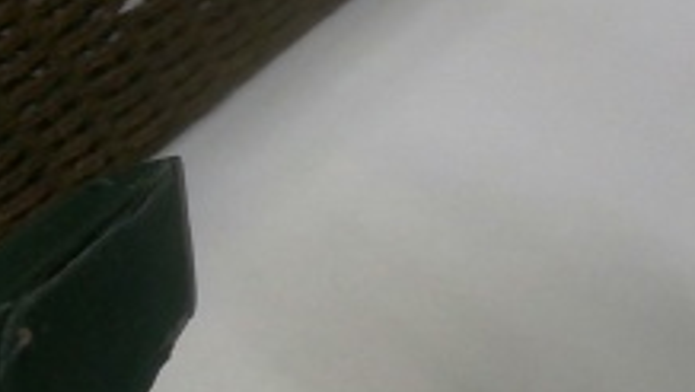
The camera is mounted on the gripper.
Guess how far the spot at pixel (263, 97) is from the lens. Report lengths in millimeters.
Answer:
332 mm.
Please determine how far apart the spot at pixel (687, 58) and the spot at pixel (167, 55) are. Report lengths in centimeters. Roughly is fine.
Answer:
22 cm.
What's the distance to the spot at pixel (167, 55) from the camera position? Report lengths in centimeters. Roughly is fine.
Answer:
31 cm.
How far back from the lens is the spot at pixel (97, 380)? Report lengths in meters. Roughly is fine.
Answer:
0.07 m.
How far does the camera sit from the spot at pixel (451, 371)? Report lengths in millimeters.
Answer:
226 mm.
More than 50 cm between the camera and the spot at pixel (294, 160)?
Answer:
No.
